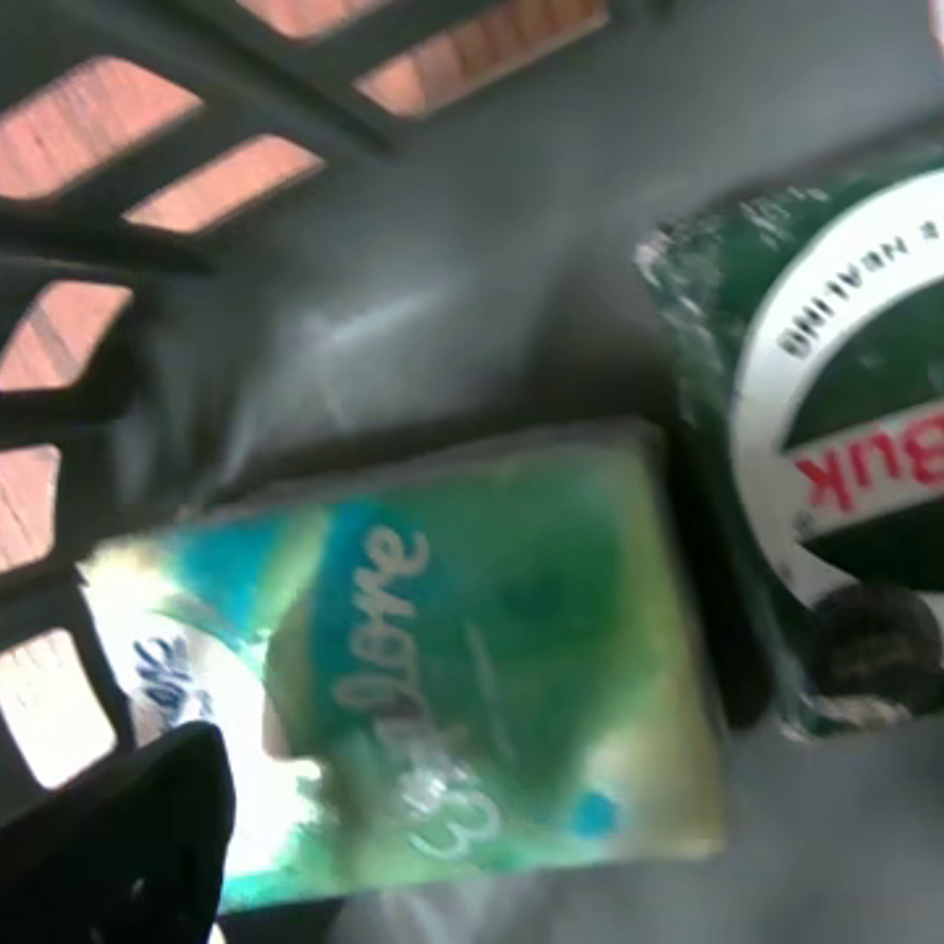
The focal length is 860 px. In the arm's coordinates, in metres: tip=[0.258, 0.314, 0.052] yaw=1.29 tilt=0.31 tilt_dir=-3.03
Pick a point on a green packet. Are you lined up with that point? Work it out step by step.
Green packet: at (420, 630)
Going straight down, the gripper lands at: (595, 751)
Gap right in the picture ~ -0.021 m
Gap up in the picture ~ 0.014 m
Picture right, in the arm's axes = (cos(yaw), sin(yaw)) = (cos(1.29), sin(1.29)) = (0.277, 0.961)
Picture up, in the arm's axes = (-sin(yaw), cos(yaw)) = (-0.961, 0.277)
Move = gap right * picture right + gap up * picture up = -0.021 * (0.277, 0.961) + 0.014 * (-0.961, 0.277) = (-0.019, -0.016) m
New position = tip + move = (0.258, 0.314) + (-0.019, -0.016) = (0.239, 0.298) m
Length of the move = sqrt((-0.019)**2 + (-0.016)**2) = 0.025 m
Lined up (within 0.02 m)? 0.025 >= 0.02, so no
